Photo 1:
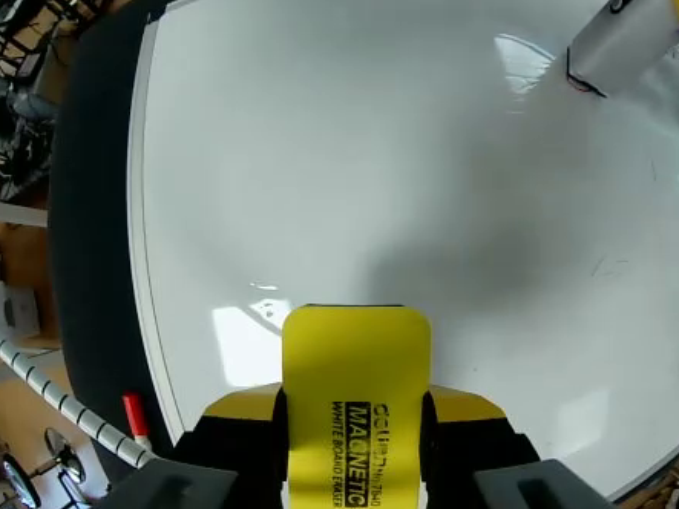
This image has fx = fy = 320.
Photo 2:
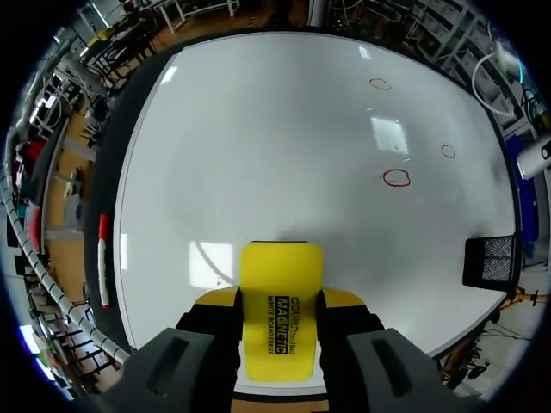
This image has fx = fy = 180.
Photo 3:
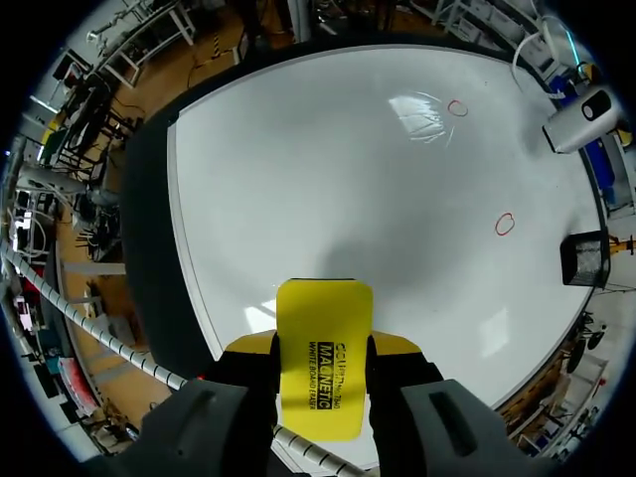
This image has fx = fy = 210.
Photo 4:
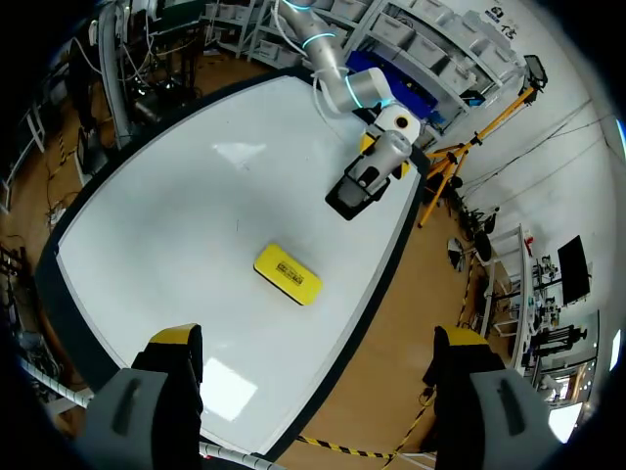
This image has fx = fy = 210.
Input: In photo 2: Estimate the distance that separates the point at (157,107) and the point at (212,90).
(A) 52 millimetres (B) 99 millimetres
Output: (B) 99 millimetres
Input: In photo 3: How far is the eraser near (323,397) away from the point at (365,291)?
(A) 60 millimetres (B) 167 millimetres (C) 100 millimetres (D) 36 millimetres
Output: (A) 60 millimetres
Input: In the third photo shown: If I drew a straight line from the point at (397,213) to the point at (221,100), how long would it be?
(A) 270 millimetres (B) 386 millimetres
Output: (A) 270 millimetres
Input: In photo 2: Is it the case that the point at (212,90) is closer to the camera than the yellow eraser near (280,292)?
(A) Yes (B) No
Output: (B) No
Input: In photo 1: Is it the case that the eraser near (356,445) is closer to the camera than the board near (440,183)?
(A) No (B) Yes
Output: (B) Yes
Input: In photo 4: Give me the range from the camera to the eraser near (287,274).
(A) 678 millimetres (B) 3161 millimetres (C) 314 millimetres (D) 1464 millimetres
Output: (C) 314 millimetres
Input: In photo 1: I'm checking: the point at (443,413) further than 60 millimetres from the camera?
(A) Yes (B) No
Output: (A) Yes
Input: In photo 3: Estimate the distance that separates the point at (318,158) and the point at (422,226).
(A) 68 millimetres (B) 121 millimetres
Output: (B) 121 millimetres
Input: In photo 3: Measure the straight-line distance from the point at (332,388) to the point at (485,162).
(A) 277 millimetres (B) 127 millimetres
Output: (A) 277 millimetres
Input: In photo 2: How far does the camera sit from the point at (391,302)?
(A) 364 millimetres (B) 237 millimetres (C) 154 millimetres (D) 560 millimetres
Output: (C) 154 millimetres
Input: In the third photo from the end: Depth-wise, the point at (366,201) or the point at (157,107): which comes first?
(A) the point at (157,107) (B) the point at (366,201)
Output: (B) the point at (366,201)
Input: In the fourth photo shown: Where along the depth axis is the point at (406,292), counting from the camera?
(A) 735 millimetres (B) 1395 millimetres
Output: (B) 1395 millimetres
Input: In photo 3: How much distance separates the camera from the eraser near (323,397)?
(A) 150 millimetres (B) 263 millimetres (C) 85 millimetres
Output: (C) 85 millimetres
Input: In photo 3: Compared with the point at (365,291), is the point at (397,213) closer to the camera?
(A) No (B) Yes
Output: (A) No
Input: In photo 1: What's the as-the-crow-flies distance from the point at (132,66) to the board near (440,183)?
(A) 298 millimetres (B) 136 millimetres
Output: (A) 298 millimetres
